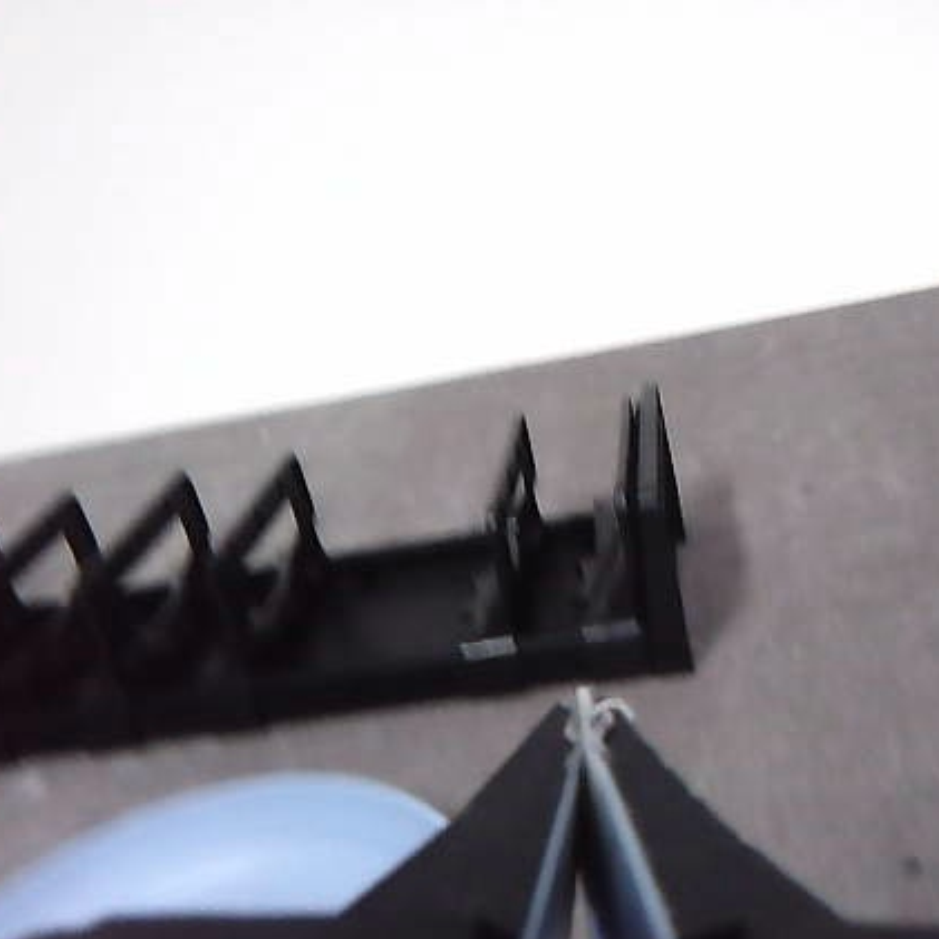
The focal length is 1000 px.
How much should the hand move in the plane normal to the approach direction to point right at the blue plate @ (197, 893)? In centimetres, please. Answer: 12.9 left and 15.8 down
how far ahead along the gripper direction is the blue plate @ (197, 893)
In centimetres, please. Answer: 15.1
